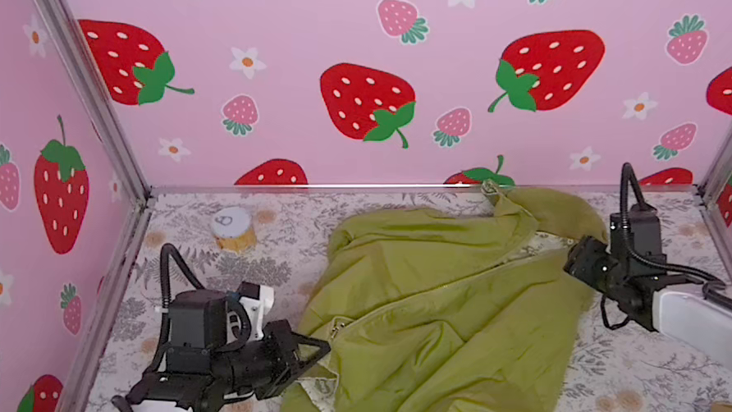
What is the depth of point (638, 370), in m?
0.98
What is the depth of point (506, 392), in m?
0.94
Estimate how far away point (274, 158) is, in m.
1.22
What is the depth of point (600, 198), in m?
1.24
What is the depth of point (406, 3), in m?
0.98
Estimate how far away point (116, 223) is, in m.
1.23
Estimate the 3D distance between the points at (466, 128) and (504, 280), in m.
0.32
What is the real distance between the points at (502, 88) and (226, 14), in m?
0.49
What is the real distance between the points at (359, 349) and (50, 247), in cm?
53.7
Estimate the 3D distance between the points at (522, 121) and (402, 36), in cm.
28.8
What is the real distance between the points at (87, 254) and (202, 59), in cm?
39.2
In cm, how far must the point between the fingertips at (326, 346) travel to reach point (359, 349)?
6.4
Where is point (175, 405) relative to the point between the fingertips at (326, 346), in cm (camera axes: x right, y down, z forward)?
-12.0, 1.8, -24.2
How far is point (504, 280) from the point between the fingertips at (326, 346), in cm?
37.0
